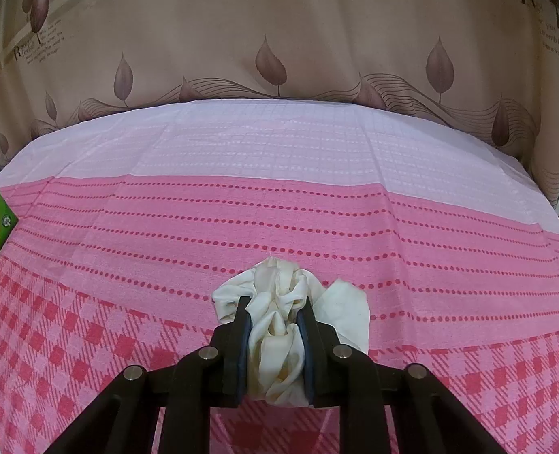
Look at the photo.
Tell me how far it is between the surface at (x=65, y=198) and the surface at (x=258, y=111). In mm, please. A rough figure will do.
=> 267 mm
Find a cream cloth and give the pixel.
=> (x=286, y=311)
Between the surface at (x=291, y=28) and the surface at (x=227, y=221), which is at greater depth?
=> the surface at (x=291, y=28)
